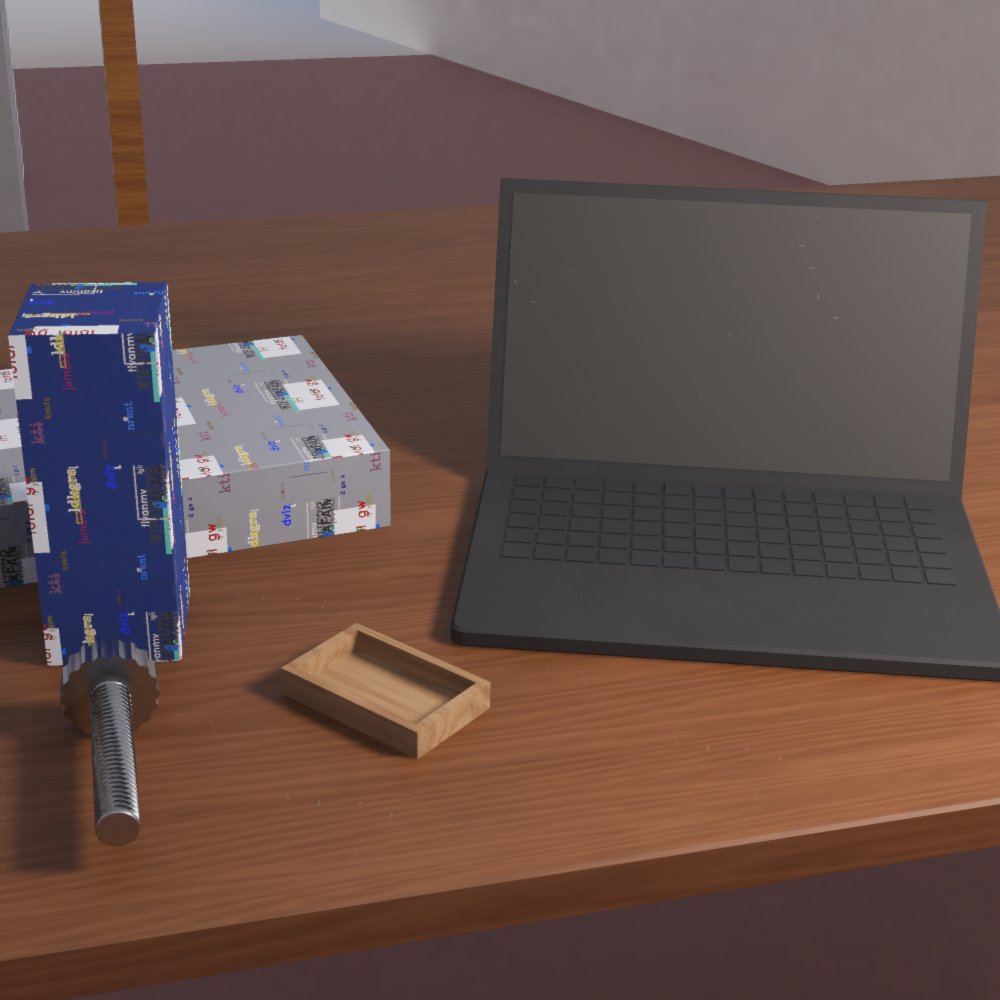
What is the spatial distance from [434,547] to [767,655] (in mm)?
225

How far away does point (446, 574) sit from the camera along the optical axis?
983 mm

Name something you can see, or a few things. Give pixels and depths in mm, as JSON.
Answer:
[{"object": "tray", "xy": [386, 689], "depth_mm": 867}, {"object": "box", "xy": [102, 465], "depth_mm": 836}]

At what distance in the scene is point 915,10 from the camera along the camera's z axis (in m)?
3.83

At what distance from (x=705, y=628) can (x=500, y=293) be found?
283mm

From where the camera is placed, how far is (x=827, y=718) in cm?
85.7

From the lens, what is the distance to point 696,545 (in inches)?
39.16

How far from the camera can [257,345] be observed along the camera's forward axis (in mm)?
1158

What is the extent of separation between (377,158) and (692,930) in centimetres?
297.3

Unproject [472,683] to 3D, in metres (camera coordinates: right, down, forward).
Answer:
(-0.014, 0.094, 0.853)

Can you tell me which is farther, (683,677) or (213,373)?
(213,373)

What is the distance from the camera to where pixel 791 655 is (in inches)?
35.18

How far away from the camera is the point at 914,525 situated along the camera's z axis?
102.4cm

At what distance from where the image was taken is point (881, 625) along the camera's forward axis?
918mm

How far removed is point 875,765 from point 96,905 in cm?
37.7

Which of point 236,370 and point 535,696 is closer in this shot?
point 535,696

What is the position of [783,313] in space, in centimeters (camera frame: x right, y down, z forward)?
(18.0, -11.9, 105.9)

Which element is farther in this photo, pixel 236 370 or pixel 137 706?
pixel 236 370
